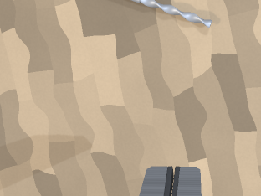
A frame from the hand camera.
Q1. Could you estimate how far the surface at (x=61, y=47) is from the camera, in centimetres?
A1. roughly 14 cm

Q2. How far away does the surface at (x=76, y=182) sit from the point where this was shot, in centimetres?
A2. roughly 15 cm

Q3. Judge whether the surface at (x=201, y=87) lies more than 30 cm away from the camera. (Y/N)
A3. N

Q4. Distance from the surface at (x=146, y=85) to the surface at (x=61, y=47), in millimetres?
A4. roughly 36 mm

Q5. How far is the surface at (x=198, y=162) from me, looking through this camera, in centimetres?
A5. roughly 14 cm

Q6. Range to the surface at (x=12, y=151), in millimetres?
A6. roughly 161 mm

